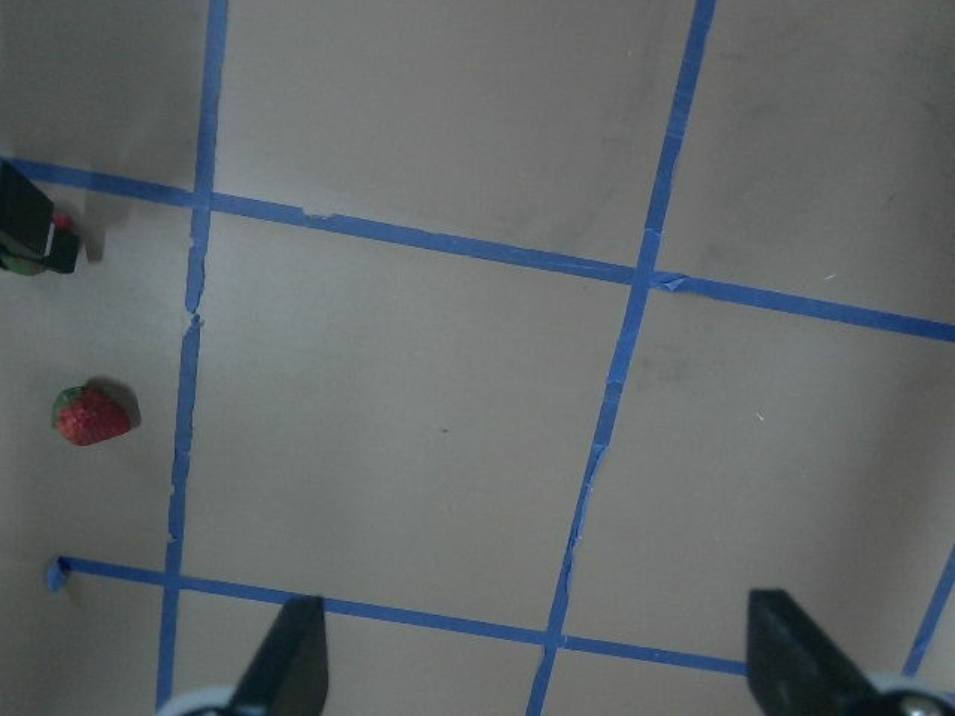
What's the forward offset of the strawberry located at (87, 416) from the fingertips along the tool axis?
0.215 m
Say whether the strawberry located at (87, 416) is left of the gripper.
Yes
